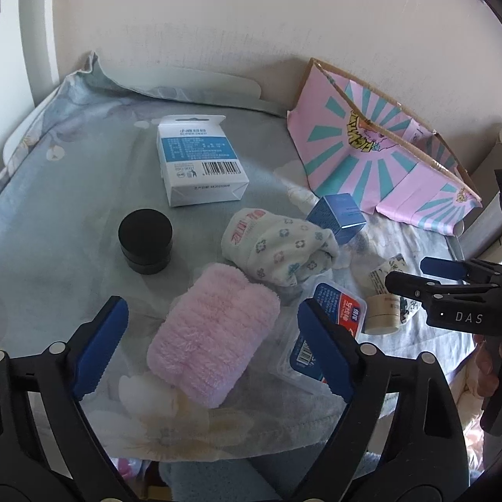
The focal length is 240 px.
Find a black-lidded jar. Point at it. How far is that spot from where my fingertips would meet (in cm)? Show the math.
Where the fingertips would meet: at (215, 303), depth ~ 13.1 cm
Black-lidded jar: at (146, 232), depth ~ 14.1 cm
Ahead = object depth - fingertip depth = 14.1 - 13.1 = 1.0 cm
Right of the fingertips ~ -4.2 cm
Down from the fingertips ~ -3.9 cm
Straight-line distance = sqrt(ahead**2 + right**2 + down**2) = sqrt(1.0**2 + (-4.2)**2 + (-3.9)**2) = 5.8 cm
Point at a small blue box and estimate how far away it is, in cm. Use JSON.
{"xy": [336, 213], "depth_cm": 17.5}
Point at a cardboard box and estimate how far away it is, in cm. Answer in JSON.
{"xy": [199, 163], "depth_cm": 18.6}
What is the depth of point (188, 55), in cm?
24.6
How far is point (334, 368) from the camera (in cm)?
6.8
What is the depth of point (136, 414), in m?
0.11
